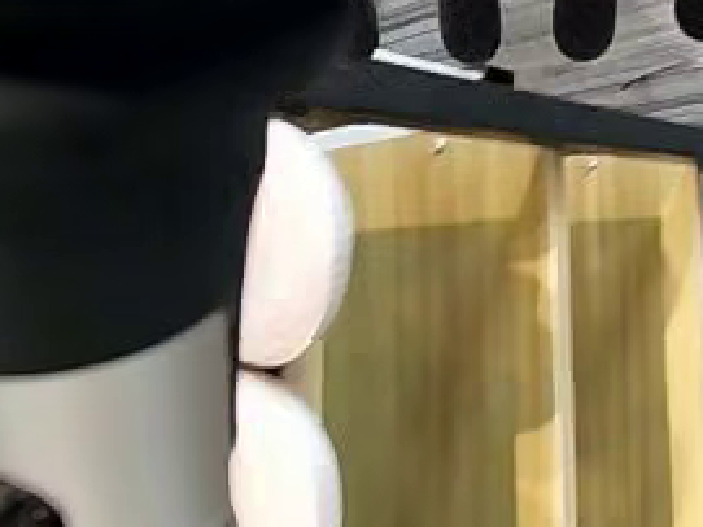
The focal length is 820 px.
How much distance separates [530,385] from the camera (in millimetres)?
443

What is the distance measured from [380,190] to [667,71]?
1.036ft

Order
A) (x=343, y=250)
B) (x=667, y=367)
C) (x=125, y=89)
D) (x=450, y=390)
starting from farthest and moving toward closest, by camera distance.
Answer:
(x=667, y=367)
(x=450, y=390)
(x=343, y=250)
(x=125, y=89)

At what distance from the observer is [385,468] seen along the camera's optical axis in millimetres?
512

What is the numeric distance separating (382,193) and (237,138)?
449 mm

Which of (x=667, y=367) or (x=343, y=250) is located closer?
(x=343, y=250)

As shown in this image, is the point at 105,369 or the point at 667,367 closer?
the point at 105,369

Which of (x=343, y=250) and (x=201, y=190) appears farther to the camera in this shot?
(x=343, y=250)

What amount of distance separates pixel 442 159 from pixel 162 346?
1.394 feet

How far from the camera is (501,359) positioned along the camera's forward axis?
1.488 feet

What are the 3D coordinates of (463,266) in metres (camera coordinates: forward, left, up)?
(0.468, -0.067, -0.001)

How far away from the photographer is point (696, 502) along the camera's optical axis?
0.564 meters

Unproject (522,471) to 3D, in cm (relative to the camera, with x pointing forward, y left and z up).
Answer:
(44.9, -9.6, -11.4)

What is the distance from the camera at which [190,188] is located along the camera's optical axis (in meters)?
0.055

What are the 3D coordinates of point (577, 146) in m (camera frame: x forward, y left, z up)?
(0.424, -0.123, 0.063)

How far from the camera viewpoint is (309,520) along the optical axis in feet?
0.918

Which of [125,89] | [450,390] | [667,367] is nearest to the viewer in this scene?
[125,89]

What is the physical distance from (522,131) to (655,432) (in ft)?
0.971

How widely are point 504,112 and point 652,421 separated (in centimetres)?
30.8

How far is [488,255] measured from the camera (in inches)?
17.96

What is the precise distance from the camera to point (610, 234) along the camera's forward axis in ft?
1.907

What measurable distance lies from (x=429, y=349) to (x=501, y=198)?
102mm

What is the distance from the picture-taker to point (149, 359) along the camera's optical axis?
5.8 centimetres
